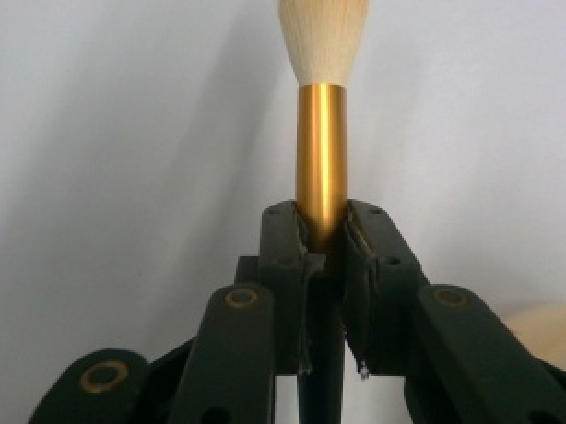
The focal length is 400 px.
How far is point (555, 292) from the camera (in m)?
0.173
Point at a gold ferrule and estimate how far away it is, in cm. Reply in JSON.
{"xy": [321, 177], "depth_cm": 9.6}
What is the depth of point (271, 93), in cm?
16.2
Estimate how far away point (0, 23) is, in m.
0.149
